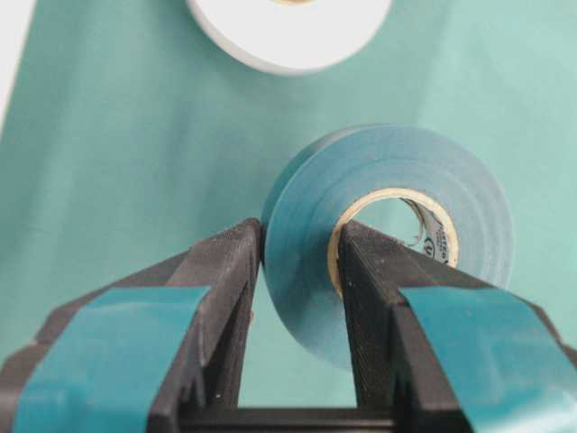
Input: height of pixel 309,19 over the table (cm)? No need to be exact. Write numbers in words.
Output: Two centimetres.
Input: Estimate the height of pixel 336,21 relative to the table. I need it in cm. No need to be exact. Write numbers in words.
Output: Two centimetres.
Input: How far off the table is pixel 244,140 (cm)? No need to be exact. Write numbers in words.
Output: Zero centimetres.
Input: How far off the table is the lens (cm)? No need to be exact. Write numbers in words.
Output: Twenty-two centimetres.
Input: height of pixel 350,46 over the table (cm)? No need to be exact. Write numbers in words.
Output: Two centimetres.
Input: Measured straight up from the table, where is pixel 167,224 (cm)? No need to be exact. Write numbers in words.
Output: Zero centimetres.
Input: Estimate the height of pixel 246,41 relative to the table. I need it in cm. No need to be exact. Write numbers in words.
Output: Two centimetres.
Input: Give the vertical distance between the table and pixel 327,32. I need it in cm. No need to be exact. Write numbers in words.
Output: Two centimetres.
